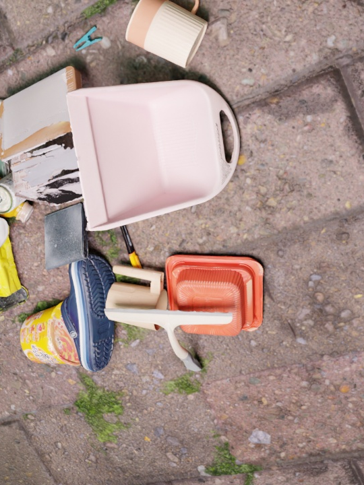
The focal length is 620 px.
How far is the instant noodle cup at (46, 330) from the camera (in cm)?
131.7
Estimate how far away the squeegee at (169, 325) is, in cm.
119.8
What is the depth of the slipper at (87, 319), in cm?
126.6
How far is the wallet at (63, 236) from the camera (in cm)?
122.0
